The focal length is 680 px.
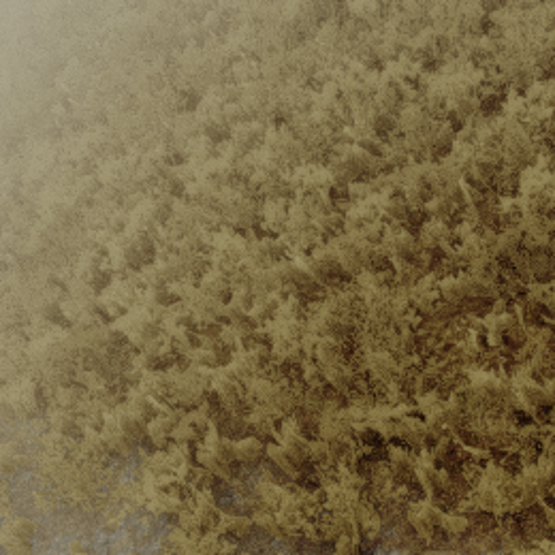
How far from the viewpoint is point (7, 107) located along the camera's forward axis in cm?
1185

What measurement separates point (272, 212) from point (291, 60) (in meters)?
2.21

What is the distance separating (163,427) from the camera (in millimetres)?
6089

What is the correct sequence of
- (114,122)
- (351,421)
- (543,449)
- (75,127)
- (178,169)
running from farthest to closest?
(75,127), (114,122), (178,169), (351,421), (543,449)

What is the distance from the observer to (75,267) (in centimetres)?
820

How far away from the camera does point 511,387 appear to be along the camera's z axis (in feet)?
16.0

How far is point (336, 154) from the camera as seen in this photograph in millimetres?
7144

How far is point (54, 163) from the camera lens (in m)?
10.2

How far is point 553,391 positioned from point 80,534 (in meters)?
3.95

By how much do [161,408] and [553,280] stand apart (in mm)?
3226

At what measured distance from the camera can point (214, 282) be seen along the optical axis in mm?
6867

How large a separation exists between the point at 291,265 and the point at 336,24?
3165 millimetres

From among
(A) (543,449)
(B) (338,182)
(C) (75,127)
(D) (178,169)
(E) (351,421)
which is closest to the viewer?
(A) (543,449)

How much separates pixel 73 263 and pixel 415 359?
4736 mm

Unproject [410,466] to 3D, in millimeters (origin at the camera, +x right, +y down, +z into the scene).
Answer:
(877, 1324, 4907)

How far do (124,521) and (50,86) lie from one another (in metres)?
9.37

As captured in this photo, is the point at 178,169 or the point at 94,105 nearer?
the point at 178,169

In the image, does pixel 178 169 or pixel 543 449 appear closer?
pixel 543 449

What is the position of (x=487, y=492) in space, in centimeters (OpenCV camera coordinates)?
(127, 136, 453)

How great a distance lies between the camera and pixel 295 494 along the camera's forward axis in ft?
16.3

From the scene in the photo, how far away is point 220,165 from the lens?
23.9ft

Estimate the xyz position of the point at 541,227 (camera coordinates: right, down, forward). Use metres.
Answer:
(1.65, -0.29, 5.05)

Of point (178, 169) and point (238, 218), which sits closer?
point (238, 218)
